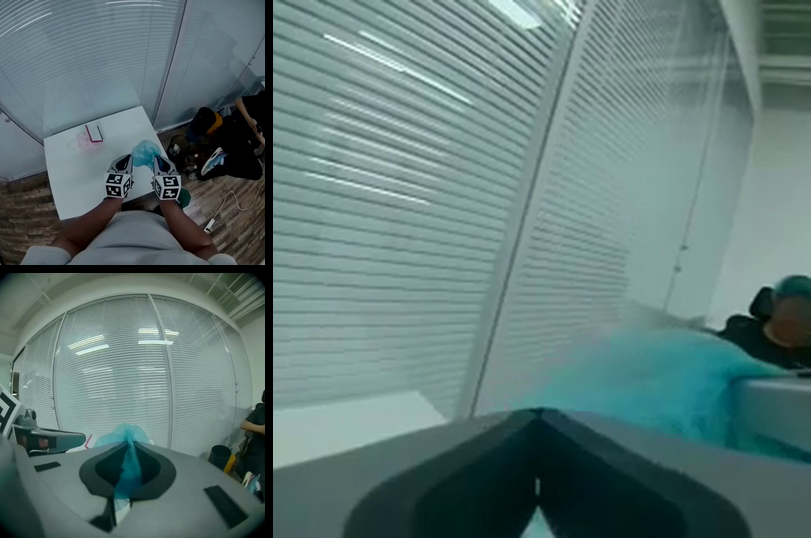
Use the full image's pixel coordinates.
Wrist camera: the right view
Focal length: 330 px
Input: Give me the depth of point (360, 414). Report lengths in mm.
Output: about 437 millimetres
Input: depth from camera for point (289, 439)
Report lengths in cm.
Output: about 32.9 centimetres
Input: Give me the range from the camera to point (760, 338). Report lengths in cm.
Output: about 124.8 centimetres
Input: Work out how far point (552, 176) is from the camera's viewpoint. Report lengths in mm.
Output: about 718 millimetres
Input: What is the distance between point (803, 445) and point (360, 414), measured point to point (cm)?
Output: about 51.5 centimetres
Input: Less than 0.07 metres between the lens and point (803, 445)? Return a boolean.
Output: false
